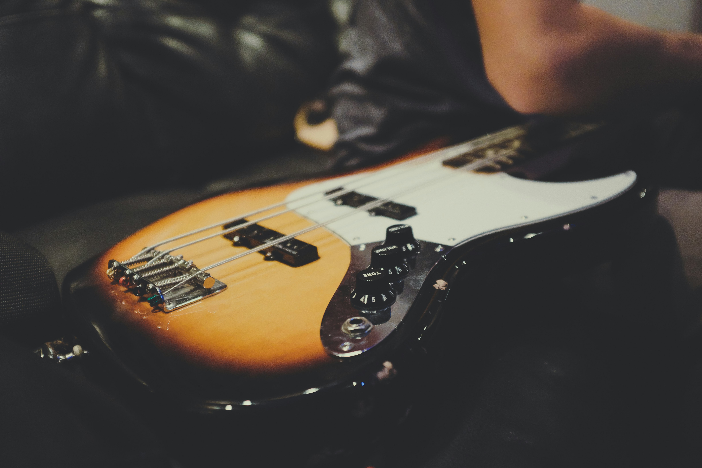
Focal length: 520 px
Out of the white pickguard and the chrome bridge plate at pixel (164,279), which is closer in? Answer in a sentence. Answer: The chrome bridge plate is nearer the lens.
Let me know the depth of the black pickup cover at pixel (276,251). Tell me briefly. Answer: Roughly 36.4cm from the viewpoint.
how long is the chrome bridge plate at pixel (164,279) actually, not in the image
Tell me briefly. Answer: 7.6cm or so.
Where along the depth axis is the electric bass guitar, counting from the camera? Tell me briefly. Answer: Around 34.9cm.
